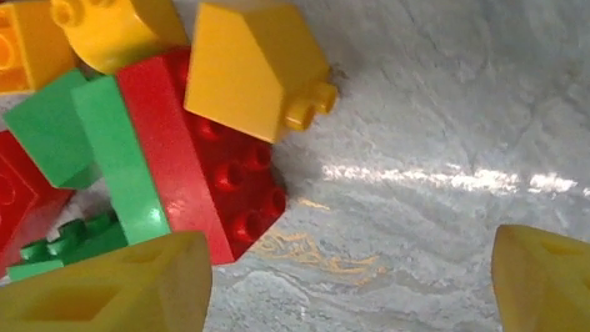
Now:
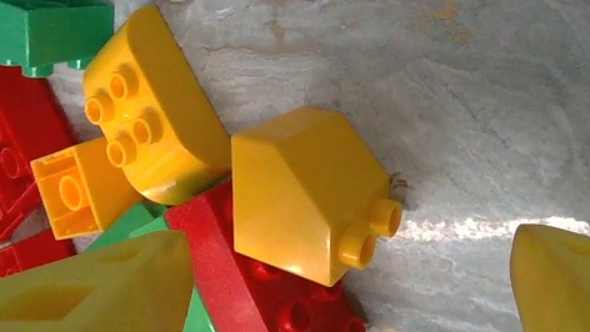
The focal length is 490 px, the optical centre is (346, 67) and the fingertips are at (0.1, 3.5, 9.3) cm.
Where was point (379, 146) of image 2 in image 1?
[325, 38]
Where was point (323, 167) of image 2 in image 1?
[279, 44]
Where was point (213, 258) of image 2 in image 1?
[160, 116]
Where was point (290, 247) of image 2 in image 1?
[242, 108]
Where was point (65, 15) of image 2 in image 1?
out of view
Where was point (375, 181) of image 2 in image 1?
[318, 67]
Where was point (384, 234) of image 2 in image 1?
[320, 111]
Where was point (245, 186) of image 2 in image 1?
[207, 50]
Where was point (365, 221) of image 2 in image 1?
[307, 97]
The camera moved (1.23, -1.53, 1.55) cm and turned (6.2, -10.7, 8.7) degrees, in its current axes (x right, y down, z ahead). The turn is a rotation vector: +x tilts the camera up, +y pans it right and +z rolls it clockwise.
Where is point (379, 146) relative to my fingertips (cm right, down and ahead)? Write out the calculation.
Match in image 1: (325, 38)
Lens distortion: small
Corrected for the turn = (325, 38) rotated by (-6.2, 10.7, -8.7) degrees = (417, 88)
Disparity in y = 88 - 146 = -58 px
Pixels from centre = 88 - 67 = 21 px
Depth = (focal length × move down - pixels from centre × move ahead) / disparity = (490 × (-1.53) - 21 × 1.55) / (-58) = (-749.7 - 32.55) / (-58) = -782.25 / (-58) = 13.5 cm
Right of the camera = (x - centre x) × depth / focal length = (379 - 346) × 13.5 / 490 = 0.9 cm
Down from the camera = (y - centre y) × depth / focal length = (146 - 67) × 13.5 / 490 = 2.2 cm
From the fingertips = (right, down, depth) - fingertips = (0.9, 2.2, 13.5) - (0.1, 3.5, 9.3) = (0.8, -1.3, 4.2) cm
If I closed now, would that point be between the fingertips? no
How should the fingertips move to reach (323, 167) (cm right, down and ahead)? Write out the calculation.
Match in image 1: (279, 44)
Lens distortion: small
Corrected for the turn = (279, 44) rotated by (-6.2, 10.7, -8.7) degrees = (372, 100)
Disparity in y = 100 - 167 = -67 px
Pixels from centre = 100 - 67 = 33 px
Depth = (focal length × move down - pixels from centre × move ahead) / disparity = (490 × (-1.53) - 33 × 1.55) / (-67) = (-749.7 - 51.15) / (-67) = -800.85 / (-67) = 12.0 cm
Right of the camera = (x - centre x) × depth / focal length = (323 - 346) × 12.0 / 490 = -0.6 cm
Down from the camera = (y - centre y) × depth / focal length = (167 - 67) × 12.0 / 490 = 2.4 cm
From the fingertips = (right, down, depth) - fingertips = (-0.6, 2.4, 12.0) - (0.1, 3.5, 9.3) = (-0.7, -1.1, 2.7) cm
If I closed now, would that point be between the fingertips? no
